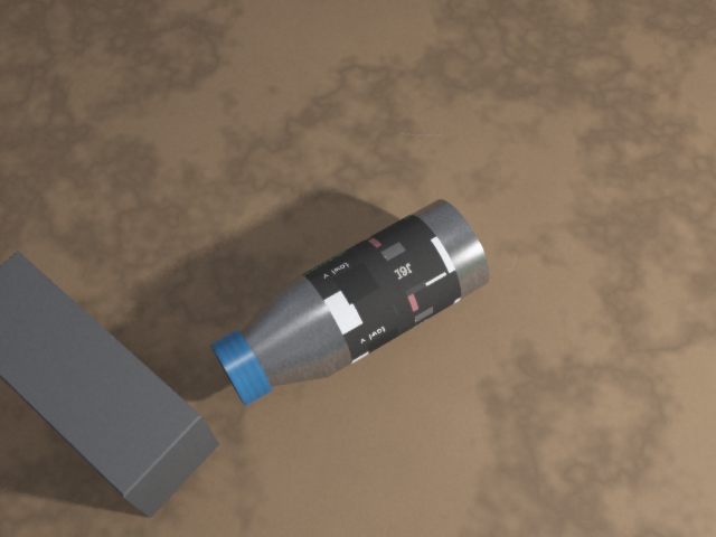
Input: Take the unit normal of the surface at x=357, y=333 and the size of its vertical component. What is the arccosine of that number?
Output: 53°
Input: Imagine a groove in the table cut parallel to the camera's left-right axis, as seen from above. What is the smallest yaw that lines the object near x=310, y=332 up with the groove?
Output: 32°
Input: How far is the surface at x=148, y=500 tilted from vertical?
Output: 0°
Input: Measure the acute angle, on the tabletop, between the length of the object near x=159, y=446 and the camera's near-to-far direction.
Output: 47°
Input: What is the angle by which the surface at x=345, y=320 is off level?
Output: 32°
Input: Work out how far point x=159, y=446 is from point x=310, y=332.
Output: 2.9 in
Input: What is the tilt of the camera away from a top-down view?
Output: 25°
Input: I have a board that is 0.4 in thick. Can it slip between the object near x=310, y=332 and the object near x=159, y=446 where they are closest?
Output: Yes
